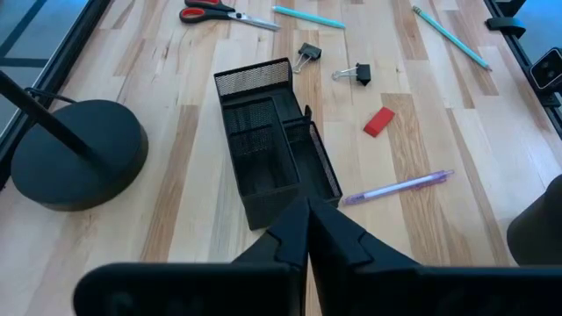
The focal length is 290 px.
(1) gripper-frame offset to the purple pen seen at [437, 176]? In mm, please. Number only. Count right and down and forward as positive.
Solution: [181, 83, 226]
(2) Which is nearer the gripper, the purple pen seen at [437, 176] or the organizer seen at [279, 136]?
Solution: organizer
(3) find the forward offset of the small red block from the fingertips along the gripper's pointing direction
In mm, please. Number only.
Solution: 296
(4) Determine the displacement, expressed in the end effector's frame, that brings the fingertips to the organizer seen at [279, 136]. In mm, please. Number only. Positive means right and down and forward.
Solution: [-15, 30, 221]
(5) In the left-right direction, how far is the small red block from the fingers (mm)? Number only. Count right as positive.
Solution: 128
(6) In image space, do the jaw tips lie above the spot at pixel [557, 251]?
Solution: yes
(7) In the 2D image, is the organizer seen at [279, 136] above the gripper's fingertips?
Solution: yes
